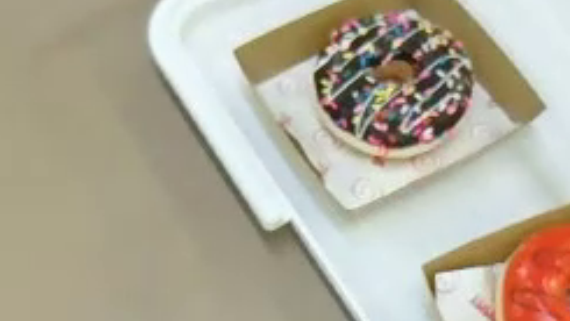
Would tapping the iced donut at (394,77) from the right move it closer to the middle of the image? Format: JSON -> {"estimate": "yes"}
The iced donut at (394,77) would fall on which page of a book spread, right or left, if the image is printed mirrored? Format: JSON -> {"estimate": "left"}
